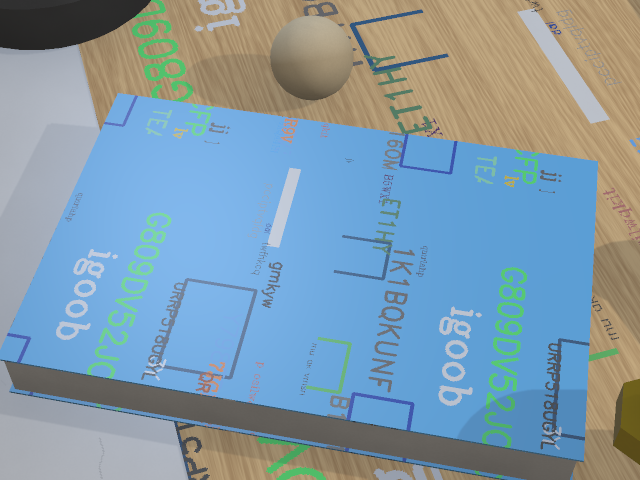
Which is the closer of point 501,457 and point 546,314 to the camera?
point 501,457

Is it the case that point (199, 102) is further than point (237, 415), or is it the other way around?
point (199, 102)

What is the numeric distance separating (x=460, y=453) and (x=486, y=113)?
20.7cm

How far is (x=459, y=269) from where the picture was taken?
471mm

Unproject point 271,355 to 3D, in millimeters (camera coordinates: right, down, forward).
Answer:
(-20, 46, 442)

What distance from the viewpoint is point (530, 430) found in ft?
1.380

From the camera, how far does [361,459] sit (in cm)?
44.1

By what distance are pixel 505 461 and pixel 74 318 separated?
183 millimetres

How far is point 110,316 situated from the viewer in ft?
1.489

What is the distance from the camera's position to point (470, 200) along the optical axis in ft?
1.627

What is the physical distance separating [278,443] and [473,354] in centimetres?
8.7

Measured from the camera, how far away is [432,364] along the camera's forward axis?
0.440 metres

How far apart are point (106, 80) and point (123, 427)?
21.2cm

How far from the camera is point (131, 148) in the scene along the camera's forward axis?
0.516 m

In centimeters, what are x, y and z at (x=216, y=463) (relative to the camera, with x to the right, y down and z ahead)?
(-4.1, 8.9, 43.9)

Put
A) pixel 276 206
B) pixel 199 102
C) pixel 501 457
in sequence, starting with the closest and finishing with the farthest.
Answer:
pixel 501 457 < pixel 276 206 < pixel 199 102

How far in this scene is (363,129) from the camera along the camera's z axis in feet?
1.721
